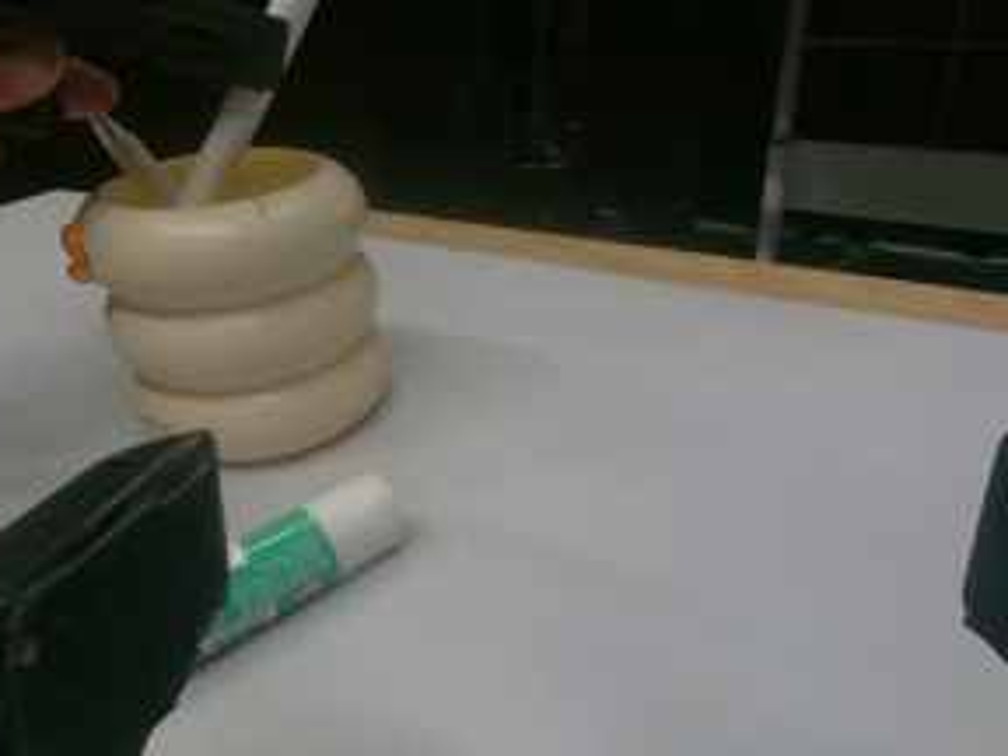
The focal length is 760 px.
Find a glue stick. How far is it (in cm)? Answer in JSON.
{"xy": [306, 558], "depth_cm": 22.2}
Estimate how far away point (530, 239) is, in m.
0.549
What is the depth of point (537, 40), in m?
1.813
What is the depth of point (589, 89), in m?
1.883
